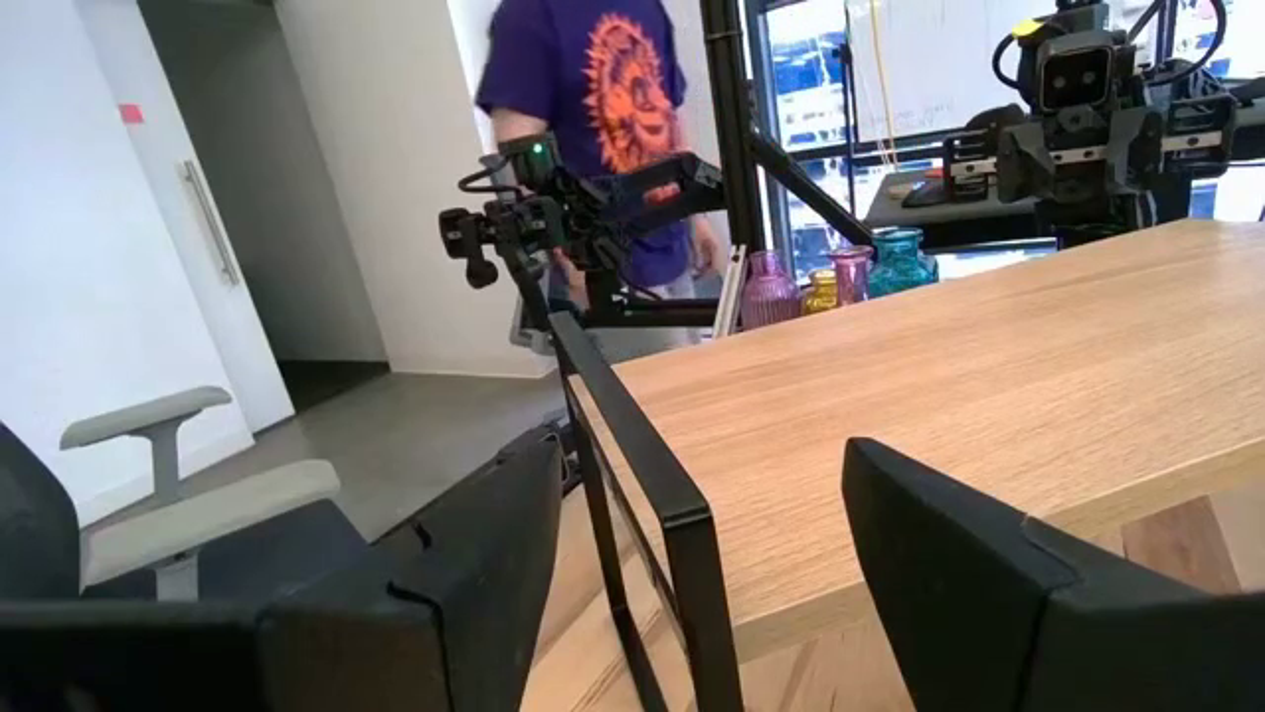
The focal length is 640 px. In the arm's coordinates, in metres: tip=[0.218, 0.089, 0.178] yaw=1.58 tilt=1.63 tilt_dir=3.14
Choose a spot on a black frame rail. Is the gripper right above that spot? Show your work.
Black frame rail: pixel (696, 604)
Spot straight below the gripper: (740, 698)
Error right in the image ≈ -0.006 m
Error up in the image ≈ 0.016 m
Image right, in the arm's axes = (cos(yaw), sin(yaw)) = (cos(1.58), sin(1.58)) = (-0.009, 1.000)
Image up, in the arm's axes = (-sin(yaw), cos(yaw)) = (-1.000, -0.009)
Move = error right · image right + error up · image up = -0.006 · (-0.009, 1.000) + 0.016 · (-1.000, -0.009) = (-0.016, -0.006) m
Goal = tip + move = (0.218, 0.089) + (-0.016, -0.006) = (0.202, 0.083) m
Length of the move = √((-0.016)² + (-0.006)²) = 0.017 m
Lined up (within 0.02 m)? 0.017 < 0.02, so yes
